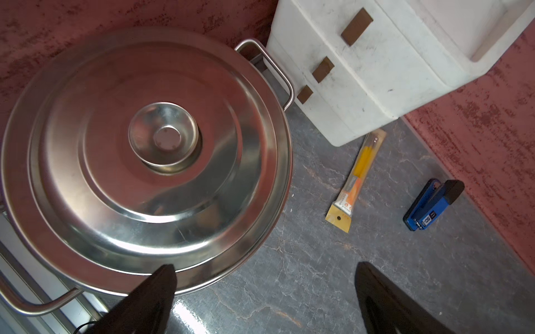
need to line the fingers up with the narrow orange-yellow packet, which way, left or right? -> right
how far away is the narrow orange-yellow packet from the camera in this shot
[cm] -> roughly 40.0 centimetres
